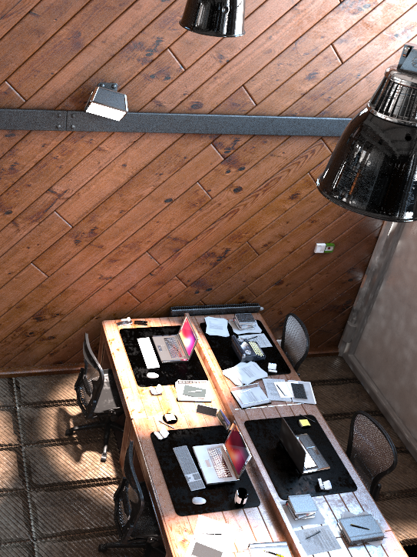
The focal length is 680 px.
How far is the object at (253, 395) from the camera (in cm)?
620.4
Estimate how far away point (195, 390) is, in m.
6.135
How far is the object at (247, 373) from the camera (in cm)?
647.7
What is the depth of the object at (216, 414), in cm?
593.5
